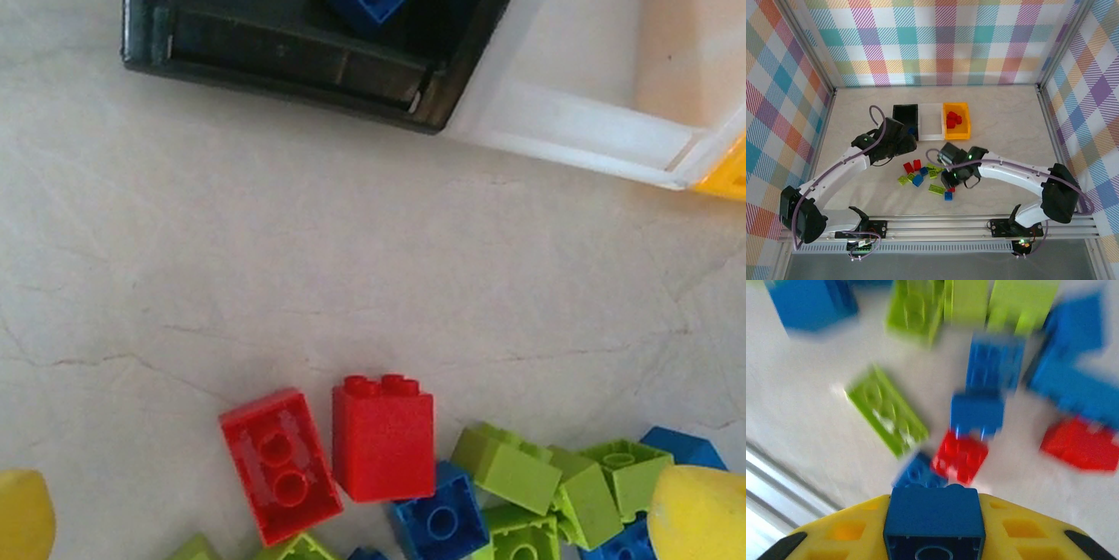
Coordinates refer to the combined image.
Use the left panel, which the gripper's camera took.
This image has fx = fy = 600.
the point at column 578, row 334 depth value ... 0.287m
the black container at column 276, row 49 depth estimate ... 0.203m
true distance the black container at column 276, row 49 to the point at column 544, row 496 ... 0.198m
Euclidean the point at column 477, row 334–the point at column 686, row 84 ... 0.147m
